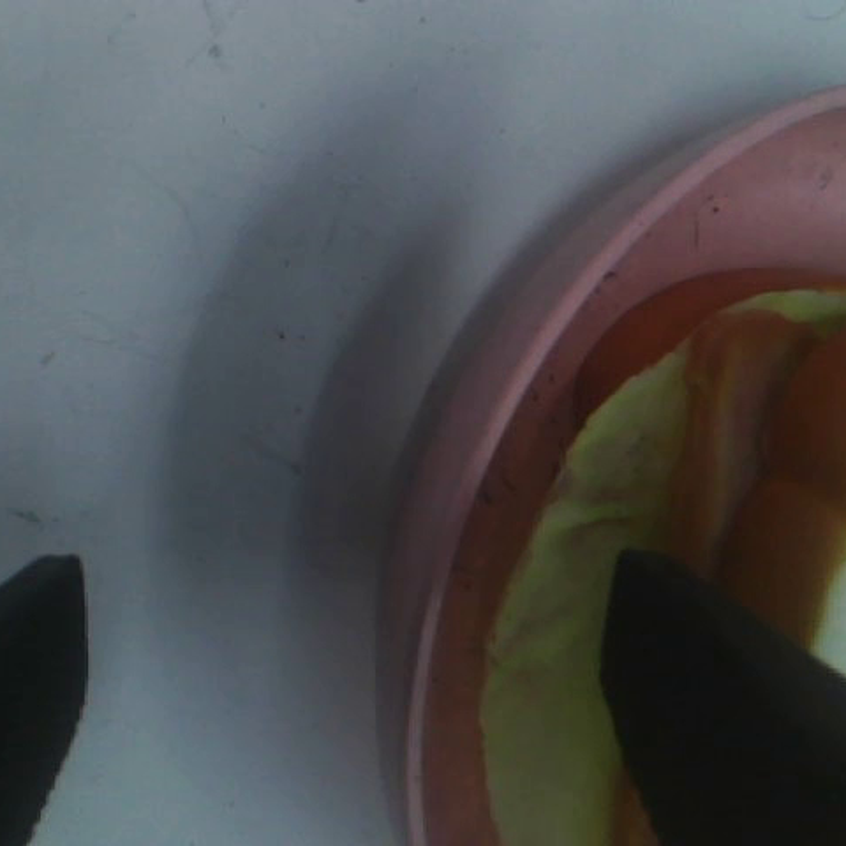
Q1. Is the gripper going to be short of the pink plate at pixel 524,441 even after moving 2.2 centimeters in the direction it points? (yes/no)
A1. Yes

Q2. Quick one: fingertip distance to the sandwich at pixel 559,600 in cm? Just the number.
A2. 5.5

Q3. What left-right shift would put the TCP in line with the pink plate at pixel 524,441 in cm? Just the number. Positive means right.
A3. +3.3

